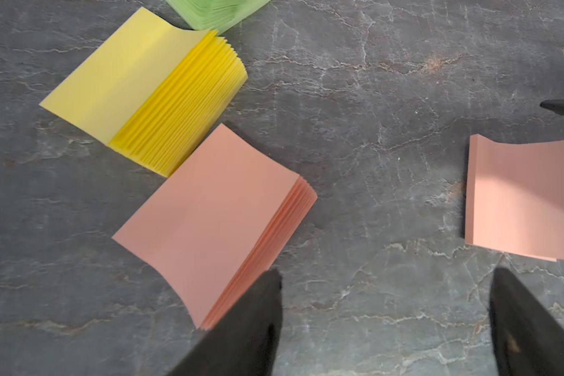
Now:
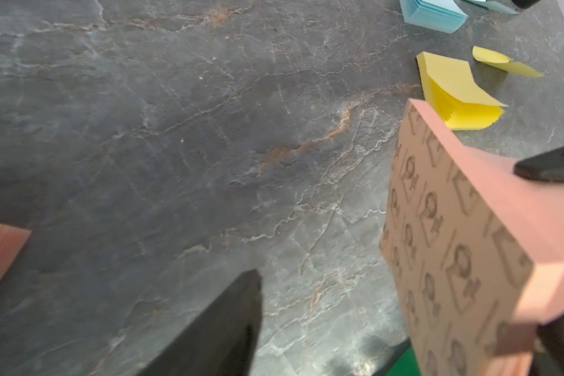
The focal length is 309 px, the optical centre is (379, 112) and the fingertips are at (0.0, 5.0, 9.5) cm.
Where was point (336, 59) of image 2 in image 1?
[521, 112]
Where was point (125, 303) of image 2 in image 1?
[352, 267]
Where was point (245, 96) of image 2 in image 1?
[444, 133]
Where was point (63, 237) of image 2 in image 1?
[328, 207]
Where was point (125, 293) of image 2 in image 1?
[353, 261]
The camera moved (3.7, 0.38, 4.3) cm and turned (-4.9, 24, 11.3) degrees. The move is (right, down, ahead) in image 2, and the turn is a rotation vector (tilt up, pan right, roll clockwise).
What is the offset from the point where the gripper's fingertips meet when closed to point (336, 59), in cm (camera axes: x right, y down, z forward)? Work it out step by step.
In image 1: (521, 112)
Lens distortion: small
Corrected for the turn = (521, 112) rotated by (4.9, -24, -11.3) degrees = (379, 73)
Shift in x = 379 - 336 = 43 px
Pixels from centre = 379 - 379 = 0 px
Depth = (focal length * move right - pixels from centre * move ahead) / shift = (309 * 3.7 - 0 * 4.3) / 43 = (1143.3 - 0) / 43 = 1143.3 / 43 = 26.6 cm
Right of the camera ≈ -3.7 cm
Down from the camera ≈ -4.3 cm
Offset = (right, down, depth) - fingertips = (-3.7, -4.3, 26.6) - (0.0, 5.0, 9.5) = (-3.7, -9.3, 17.1) cm
Between the fingers? no
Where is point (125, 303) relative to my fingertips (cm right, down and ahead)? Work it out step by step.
In image 1: (352, 267)
Lens distortion: small
Corrected for the turn = (352, 267) rotated by (4.9, -24, -11.3) degrees = (246, 266)
Shift in x = 246 - 125 = 121 px
Pixels from centre = 246 - 379 = -133 px
Depth = (focal length * move right - pixels from centre * move ahead) / shift = (309 * 3.7 - (-133) * 4.3) / 121 = (1143.3 - (-571.9)) / 121 = 1715.2 / 121 = 14.2 cm
Right of the camera ≈ -11.7 cm
Down from the camera ≈ 8.3 cm
Offset = (right, down, depth) - fingertips = (-11.7, 8.3, 14.2) - (0.0, 5.0, 9.5) = (-11.7, 3.3, 4.7) cm
Between the fingers? no
